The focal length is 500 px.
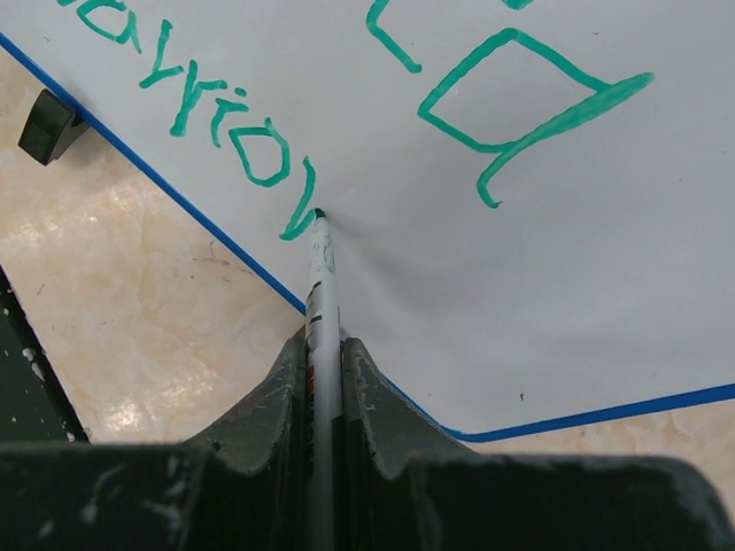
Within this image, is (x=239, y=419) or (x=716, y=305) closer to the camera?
(x=239, y=419)

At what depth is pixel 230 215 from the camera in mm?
205

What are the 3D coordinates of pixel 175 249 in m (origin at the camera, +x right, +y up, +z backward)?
(-0.092, 0.012, -0.234)

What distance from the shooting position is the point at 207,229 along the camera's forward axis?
21.7cm

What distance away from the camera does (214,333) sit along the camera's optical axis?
9.58 inches

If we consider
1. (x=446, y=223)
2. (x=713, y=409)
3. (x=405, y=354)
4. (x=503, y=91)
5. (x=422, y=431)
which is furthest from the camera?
(x=713, y=409)

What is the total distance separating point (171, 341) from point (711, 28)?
0.230 m

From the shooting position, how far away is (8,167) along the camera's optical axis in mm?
215

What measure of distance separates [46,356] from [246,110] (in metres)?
0.160

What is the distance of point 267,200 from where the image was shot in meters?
0.192

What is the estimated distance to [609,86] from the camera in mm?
120

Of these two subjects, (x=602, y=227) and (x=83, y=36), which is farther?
(x=83, y=36)

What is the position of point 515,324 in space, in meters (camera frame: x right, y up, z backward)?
(0.053, -0.018, -0.183)

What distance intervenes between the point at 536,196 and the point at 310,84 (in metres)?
0.076

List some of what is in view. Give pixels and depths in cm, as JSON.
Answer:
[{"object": "white marker", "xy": [320, 287], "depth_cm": 14.7}, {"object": "green boxy letter", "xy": [511, 92], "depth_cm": 13.0}]

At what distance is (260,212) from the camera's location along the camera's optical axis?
7.79 inches

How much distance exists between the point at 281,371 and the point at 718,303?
0.126 meters

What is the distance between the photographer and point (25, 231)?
0.721 feet
